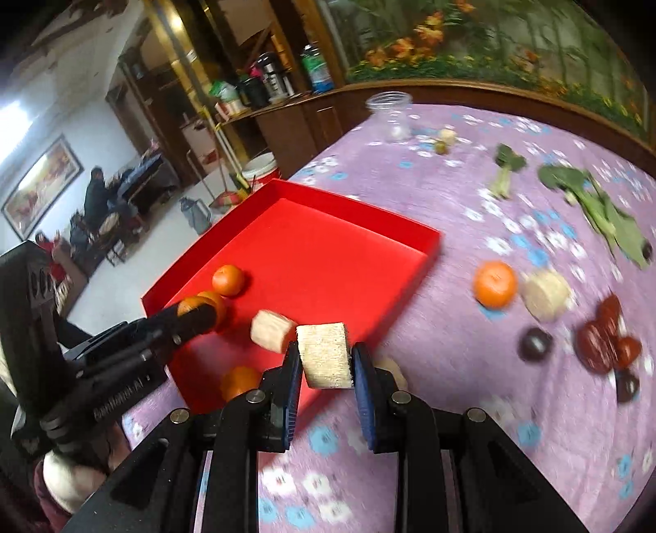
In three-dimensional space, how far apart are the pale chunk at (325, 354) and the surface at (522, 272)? 0.190 metres
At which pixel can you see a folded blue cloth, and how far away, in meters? Not in the image
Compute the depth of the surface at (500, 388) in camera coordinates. 0.129 metres
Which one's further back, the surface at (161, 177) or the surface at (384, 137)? The surface at (161, 177)
